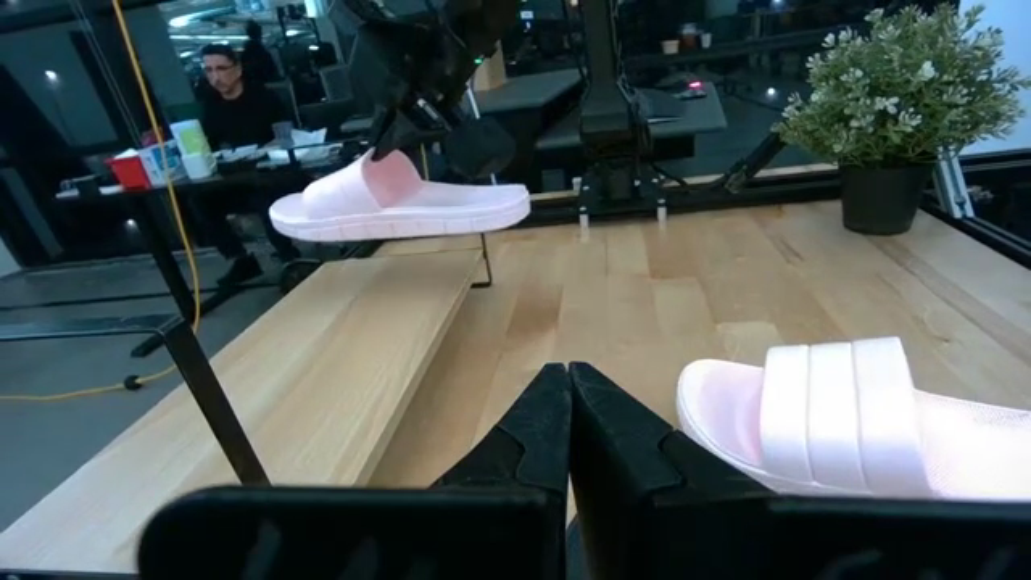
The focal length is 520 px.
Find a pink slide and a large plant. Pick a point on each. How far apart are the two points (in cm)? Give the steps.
Pink slide: pixel (371, 202), depth ≈ 47.5 cm
Large plant: pixel (914, 86), depth ≈ 47.3 cm
Offset in the image plane ≈ 50.8 cm
Depth offset = 47.5 - 47.3 = 0.2 cm
Total distance = √(offset in the image plane² + depth offset²) = √(50.8² + 0.2²) = 50.8 cm
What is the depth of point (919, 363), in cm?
37.9
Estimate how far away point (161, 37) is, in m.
3.090
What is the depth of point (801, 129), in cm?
58.0
